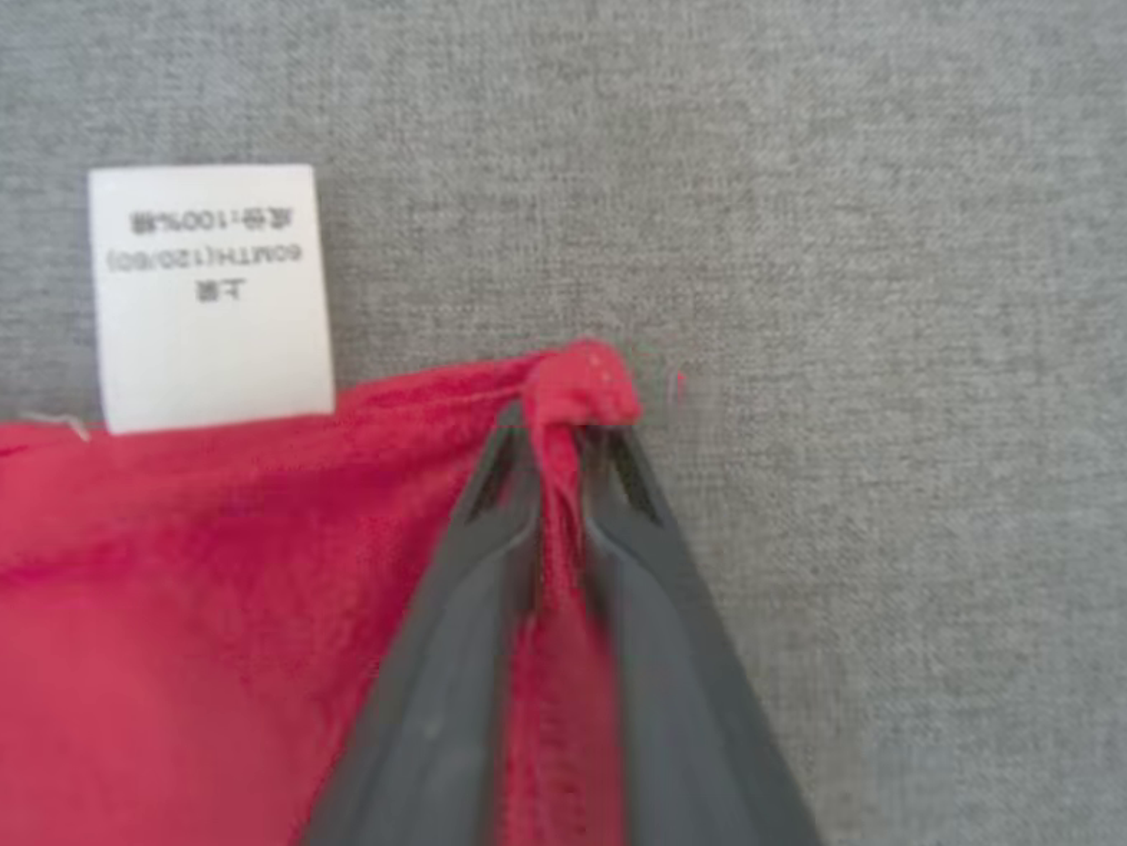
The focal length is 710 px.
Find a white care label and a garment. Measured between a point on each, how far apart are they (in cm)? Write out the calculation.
White care label: pixel (213, 321), depth ≈ 9.6 cm
Garment: pixel (27, 634), depth ≈ 9.6 cm
Difference across the image ≈ 5.1 cm
Depth difference = 9.6 − 9.6 = 0.0 cm
Total distance = √(difference across the image² + depth difference²) = √(5.1² + 0.0²) = 5.1 cm
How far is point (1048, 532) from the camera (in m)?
0.10
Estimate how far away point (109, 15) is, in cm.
10.0
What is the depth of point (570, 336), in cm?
9.7
